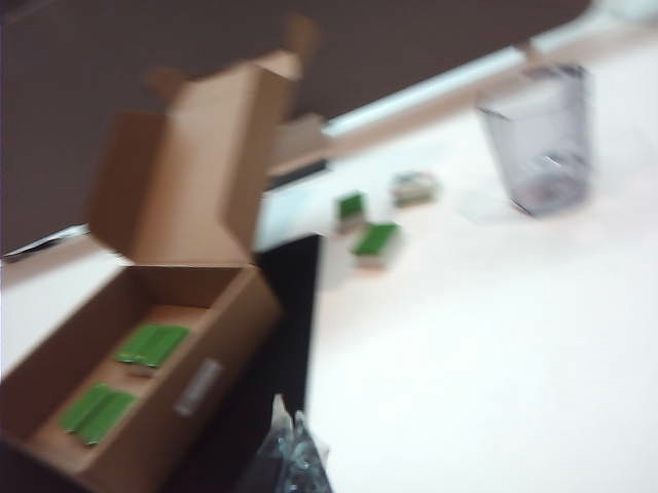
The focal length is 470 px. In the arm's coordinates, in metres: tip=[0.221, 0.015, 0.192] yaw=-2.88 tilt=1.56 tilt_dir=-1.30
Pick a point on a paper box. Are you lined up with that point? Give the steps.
Paper box: at (221, 338)
Where the gripper would land, going straight down: below the picture
Error right in the picture ≈ -0.146 m
Error up in the picture ≈ 0.206 m
Picture right, in the arm's axes = (cos(yaw), sin(yaw)) = (cos(-2.88), sin(-2.88)) = (-0.966, -0.259)
Picture up, in the arm's axes = (-sin(yaw), cos(yaw)) = (0.259, -0.966)
Move = error right × picture right + error up × picture up = -0.146 × (-0.966, -0.259) + 0.206 × (0.259, -0.966) = (0.194, -0.161) m
New position = tip + move = (0.221, 0.015) + (0.194, -0.161) = (0.415, -0.146) m
Distance to move = √(0.194² + (-0.161)²) = 0.252 m
Lined up (within 0.02 m)? 0.252 ≥ 0.02, so no
